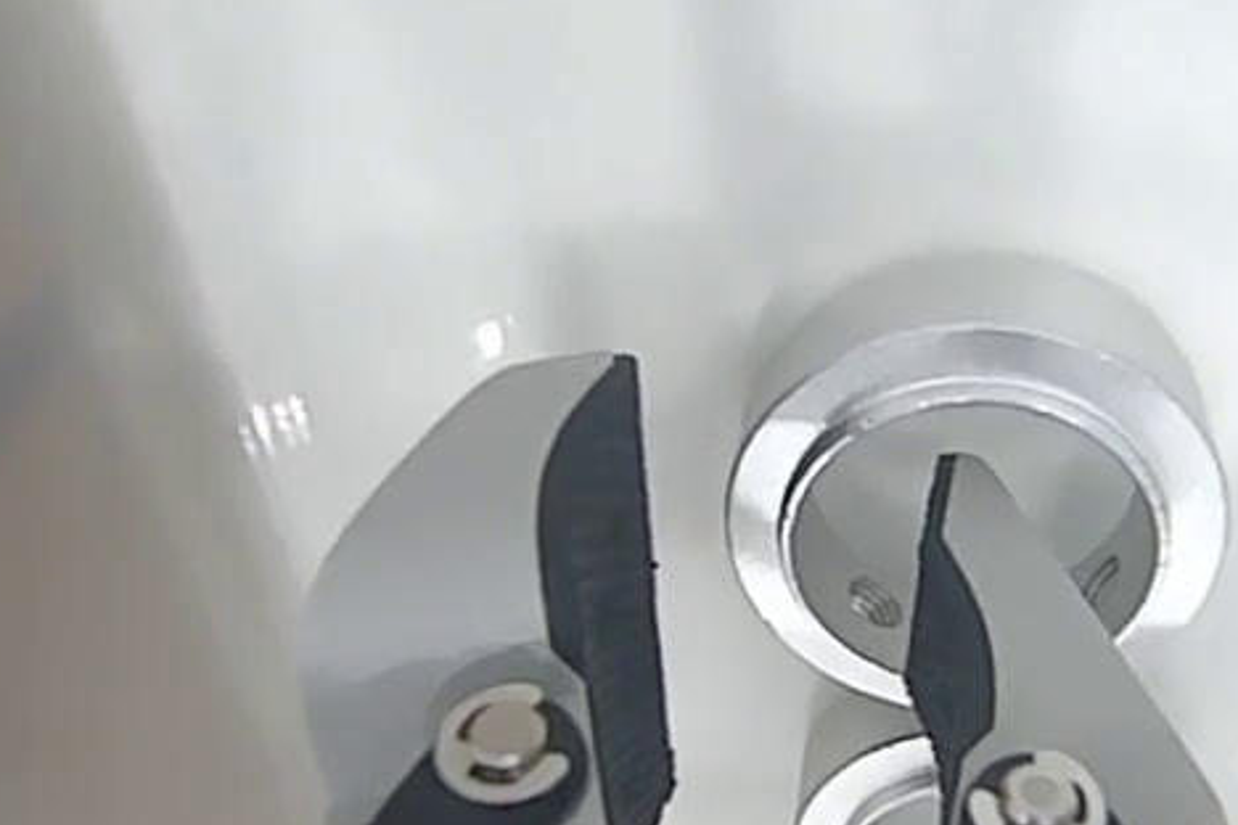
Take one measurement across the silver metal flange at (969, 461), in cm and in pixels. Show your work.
Actual span ≈ 4.8 cm
Edges: (729, 528), (1198, 399)
Span in pixels = sqrt((1198 - 729)^2 + (528 - 399)^2) = 486 px
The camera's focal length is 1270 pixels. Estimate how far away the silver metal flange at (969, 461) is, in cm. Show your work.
Distance = focal length * actual span / span in pixels = 1270 * 4.8 / 486 = 12.5 cm
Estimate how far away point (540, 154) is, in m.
0.121
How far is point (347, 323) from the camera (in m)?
0.134
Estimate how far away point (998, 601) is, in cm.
10.8
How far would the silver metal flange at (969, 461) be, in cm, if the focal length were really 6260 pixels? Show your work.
Distance = focal length * actual span / span in pixels = 6260 * 4.8 / 486 = 61.8 cm
